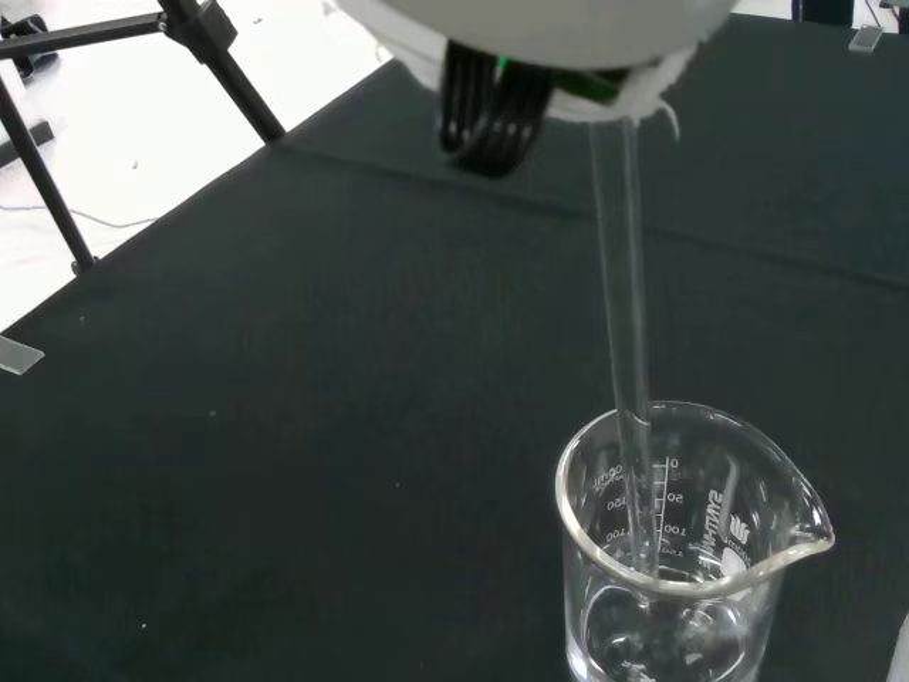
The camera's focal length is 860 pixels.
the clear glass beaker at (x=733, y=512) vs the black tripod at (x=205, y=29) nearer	the clear glass beaker
